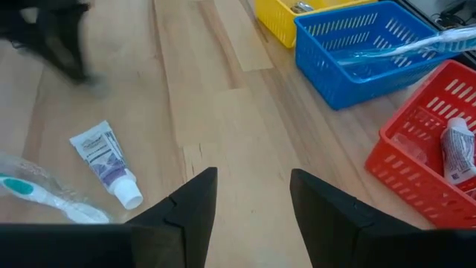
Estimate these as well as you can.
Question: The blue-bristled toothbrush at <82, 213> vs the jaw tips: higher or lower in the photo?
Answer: Lower.

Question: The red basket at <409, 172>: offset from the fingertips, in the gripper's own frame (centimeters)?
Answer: 12.6 cm to the right; 3.8 cm down; 7.1 cm forward.

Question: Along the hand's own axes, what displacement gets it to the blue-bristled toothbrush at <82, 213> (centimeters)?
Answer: 12.4 cm to the left; 6.0 cm down; 5.0 cm forward.

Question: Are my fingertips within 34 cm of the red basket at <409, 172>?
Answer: Yep.

